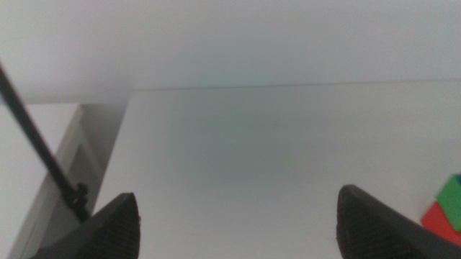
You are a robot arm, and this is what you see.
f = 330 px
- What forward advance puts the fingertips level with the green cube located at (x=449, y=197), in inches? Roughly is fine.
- 10 in
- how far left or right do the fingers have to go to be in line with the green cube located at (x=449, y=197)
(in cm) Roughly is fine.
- Right: 27 cm
